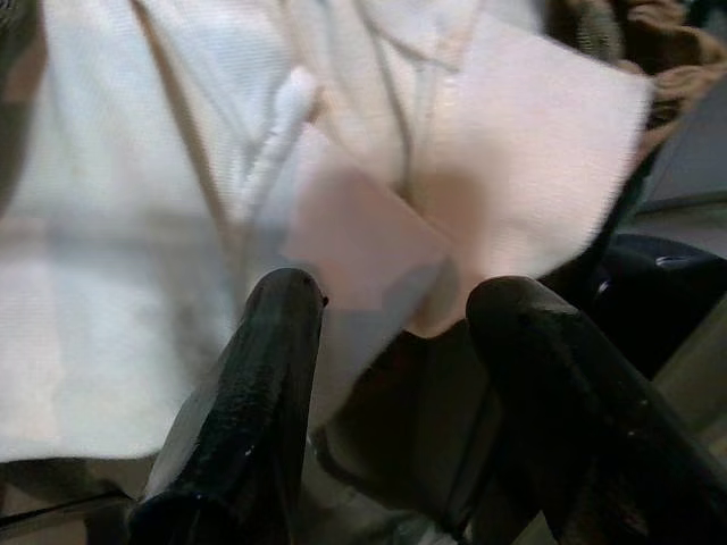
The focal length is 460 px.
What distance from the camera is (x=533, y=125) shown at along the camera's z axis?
0.111 meters

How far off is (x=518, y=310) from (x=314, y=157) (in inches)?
2.28

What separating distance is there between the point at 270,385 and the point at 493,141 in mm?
81

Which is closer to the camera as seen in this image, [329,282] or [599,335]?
[599,335]

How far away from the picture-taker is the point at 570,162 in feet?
0.366

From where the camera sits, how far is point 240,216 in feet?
0.364

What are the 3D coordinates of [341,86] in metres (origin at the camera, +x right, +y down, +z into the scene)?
(-0.005, -0.043, 0.109)

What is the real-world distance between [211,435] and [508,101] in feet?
0.316

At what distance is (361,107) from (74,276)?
0.086 meters

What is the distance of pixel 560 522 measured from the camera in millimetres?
66

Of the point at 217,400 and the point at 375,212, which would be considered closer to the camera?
the point at 217,400

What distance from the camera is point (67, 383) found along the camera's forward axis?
12.6cm

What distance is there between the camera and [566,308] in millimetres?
78

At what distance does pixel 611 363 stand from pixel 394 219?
0.203 ft

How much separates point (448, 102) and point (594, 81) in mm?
33

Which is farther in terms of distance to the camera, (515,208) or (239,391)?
(515,208)

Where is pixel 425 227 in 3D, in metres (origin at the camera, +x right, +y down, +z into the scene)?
(0.015, -0.010, 0.115)

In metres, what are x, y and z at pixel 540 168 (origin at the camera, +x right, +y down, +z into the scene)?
(0.043, -0.024, 0.112)

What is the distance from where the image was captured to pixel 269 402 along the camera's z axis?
61 millimetres

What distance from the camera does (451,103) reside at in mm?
112

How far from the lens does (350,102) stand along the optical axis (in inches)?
4.37
